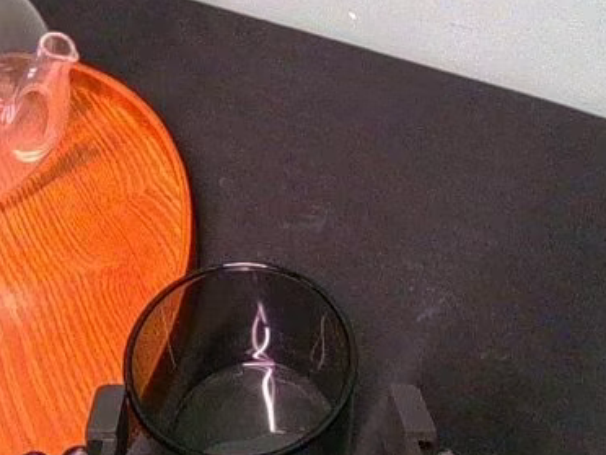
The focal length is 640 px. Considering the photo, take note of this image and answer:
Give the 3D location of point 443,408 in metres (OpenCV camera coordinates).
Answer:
(0.049, 0.064, 0.234)

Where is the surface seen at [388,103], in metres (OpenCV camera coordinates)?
(0.046, -0.068, 0.357)

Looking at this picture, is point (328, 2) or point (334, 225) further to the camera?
point (328, 2)

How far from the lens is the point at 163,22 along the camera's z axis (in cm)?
43.2

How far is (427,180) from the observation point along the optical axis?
0.313 meters

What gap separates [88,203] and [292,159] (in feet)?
0.340

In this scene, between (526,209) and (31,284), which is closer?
(31,284)

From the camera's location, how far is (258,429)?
227 millimetres

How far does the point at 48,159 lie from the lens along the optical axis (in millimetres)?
326

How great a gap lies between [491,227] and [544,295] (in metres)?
0.040

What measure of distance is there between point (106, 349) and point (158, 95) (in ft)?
0.583

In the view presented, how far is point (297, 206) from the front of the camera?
0.997 feet

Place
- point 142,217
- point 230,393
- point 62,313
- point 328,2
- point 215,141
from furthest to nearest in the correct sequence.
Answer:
point 328,2 > point 215,141 > point 142,217 > point 62,313 > point 230,393

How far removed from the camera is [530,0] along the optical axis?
0.329m

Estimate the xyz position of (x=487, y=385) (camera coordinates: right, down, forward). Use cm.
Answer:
(6.6, 5.7, 24.0)

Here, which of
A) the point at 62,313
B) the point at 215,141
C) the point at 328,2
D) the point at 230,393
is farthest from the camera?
the point at 328,2

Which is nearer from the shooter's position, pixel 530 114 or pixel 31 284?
pixel 31 284

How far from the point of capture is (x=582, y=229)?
289 millimetres

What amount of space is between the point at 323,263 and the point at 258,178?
0.063m

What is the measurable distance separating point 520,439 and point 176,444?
0.120 metres

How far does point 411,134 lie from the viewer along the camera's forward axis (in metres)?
0.337

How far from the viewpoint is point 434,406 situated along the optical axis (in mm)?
234

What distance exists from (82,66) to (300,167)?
148 mm
